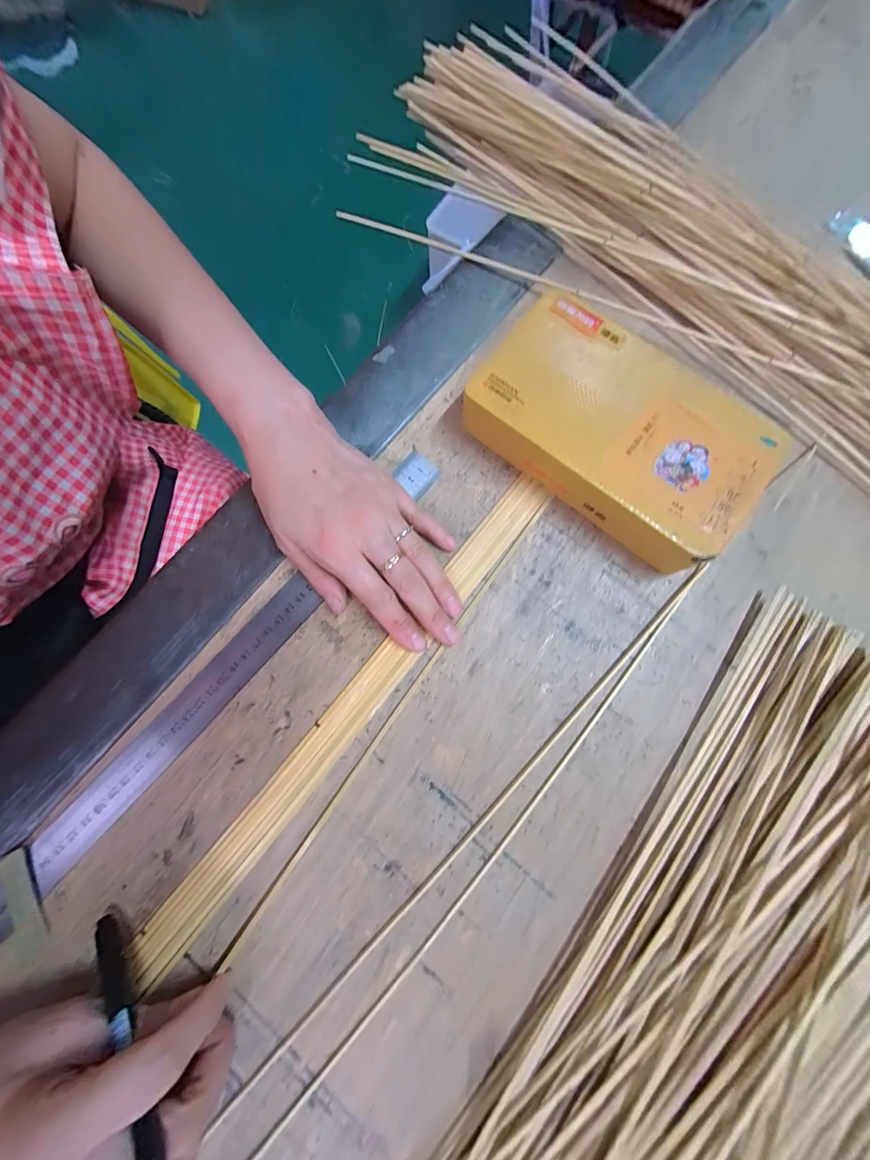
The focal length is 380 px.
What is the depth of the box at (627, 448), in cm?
25.4
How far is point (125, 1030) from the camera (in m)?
0.166
